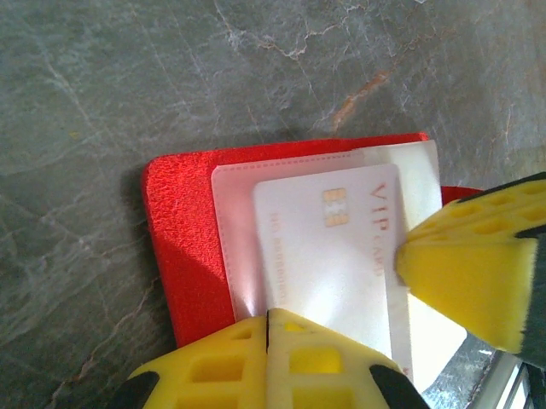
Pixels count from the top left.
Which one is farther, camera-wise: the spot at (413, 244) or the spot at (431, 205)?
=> the spot at (431, 205)
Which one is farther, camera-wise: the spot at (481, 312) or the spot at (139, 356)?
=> the spot at (481, 312)
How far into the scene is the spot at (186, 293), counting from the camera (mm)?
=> around 79 millimetres
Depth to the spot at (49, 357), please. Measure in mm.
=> around 65 millimetres
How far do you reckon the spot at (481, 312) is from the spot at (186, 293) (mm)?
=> around 84 millimetres
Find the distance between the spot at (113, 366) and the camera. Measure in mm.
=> around 72 millimetres
